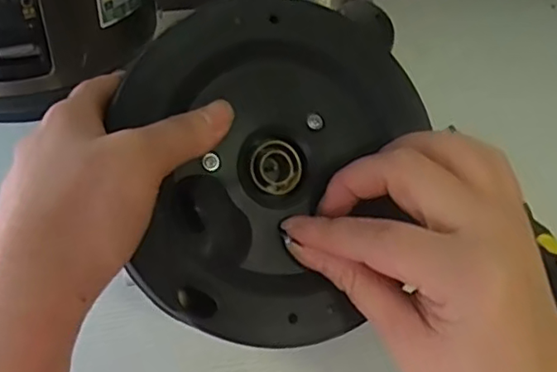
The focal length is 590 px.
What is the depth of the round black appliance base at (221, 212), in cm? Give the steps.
Endpoints: (268, 0), (268, 348)
Physical size: about 15.4 cm
Apparent size = 348 - 0 = 348 px
Depth = focal length * physical size / apparent size = 590 * 15.4 / 348 = 26.1 cm
